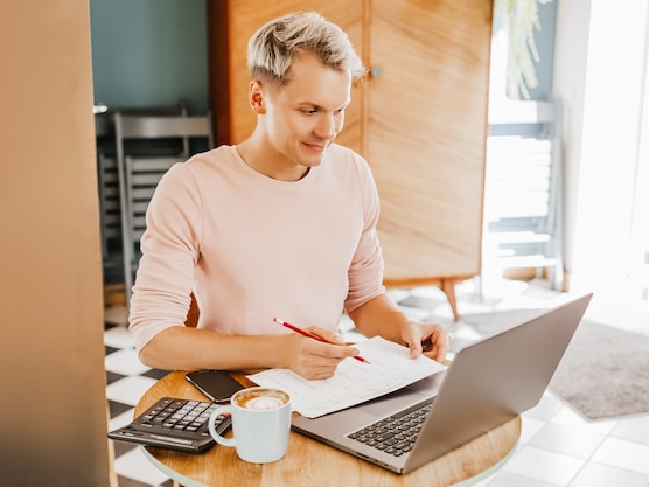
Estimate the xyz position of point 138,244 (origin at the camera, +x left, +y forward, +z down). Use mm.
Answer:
(953, 4149, 6)

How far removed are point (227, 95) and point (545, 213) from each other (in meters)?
1.95

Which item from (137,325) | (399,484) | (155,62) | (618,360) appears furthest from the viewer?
(155,62)

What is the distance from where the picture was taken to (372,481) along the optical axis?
3.33 feet

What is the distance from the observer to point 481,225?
3881 mm

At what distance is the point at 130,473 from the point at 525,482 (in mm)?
1196

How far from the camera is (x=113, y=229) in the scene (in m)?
3.93

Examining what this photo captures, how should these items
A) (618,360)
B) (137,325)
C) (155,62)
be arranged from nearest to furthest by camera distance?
(137,325) < (618,360) < (155,62)

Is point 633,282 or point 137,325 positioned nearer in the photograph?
point 137,325

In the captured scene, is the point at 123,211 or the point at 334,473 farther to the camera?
the point at 123,211

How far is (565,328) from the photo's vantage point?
112cm

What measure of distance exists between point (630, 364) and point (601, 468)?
95cm

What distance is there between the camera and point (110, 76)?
3985mm

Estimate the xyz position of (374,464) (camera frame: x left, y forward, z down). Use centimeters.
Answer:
(-6, 106, 29)

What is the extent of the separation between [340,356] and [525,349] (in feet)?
1.09

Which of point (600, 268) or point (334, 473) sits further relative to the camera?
point (600, 268)

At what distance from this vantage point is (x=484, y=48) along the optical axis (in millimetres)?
3670

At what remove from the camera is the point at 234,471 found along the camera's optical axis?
104 cm

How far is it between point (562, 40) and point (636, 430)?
2484 mm

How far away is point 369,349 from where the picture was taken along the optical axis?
1440 millimetres

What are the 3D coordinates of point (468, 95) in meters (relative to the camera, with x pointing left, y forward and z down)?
(-0.66, 3.70, -0.68)

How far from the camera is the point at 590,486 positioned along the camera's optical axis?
2.41 meters

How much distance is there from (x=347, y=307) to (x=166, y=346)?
508mm
